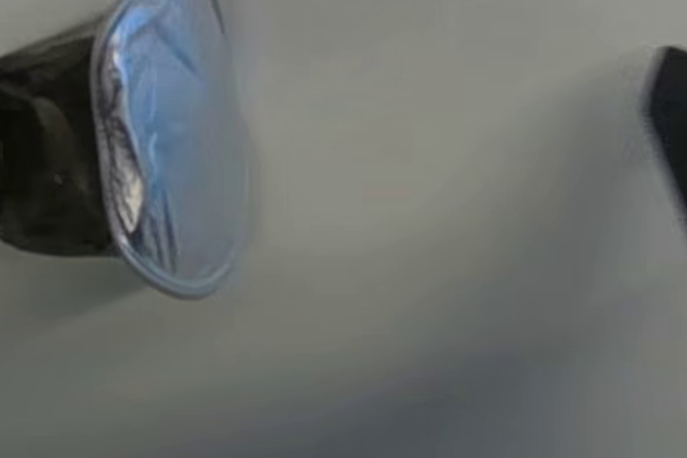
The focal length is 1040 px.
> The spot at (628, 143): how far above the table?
0.000 m
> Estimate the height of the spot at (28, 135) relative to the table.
0.017 m
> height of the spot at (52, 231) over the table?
0.016 m
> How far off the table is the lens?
0.128 m
